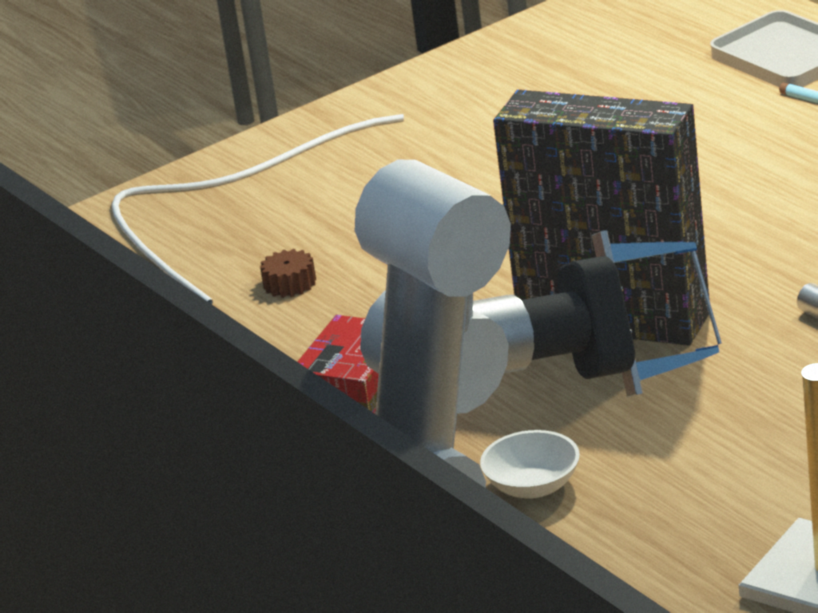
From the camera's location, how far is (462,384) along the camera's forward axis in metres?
2.242

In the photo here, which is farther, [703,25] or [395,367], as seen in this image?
[703,25]

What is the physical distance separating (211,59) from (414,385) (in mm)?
2844

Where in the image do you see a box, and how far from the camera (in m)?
(609, 187), 2.611 m

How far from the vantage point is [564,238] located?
2.659 m

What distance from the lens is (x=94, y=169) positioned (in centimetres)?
466.9

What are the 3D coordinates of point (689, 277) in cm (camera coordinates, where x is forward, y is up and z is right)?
(264.4, 2.6, 24.7)

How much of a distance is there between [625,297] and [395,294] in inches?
21.67

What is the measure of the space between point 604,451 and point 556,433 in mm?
47

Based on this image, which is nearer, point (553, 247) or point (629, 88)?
point (553, 247)

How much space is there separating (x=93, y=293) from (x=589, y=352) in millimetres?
387

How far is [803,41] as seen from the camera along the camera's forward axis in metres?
3.144

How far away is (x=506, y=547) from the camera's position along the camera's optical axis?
191.5 centimetres

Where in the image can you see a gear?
[287, 273]

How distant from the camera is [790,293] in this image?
107.19 inches

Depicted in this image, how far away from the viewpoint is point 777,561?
2354 millimetres

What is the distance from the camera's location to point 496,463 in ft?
8.264

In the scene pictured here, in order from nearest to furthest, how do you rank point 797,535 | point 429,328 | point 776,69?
point 429,328 < point 797,535 < point 776,69

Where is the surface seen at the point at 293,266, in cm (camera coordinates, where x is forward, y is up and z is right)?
(282.7, 3.8, -10.9)
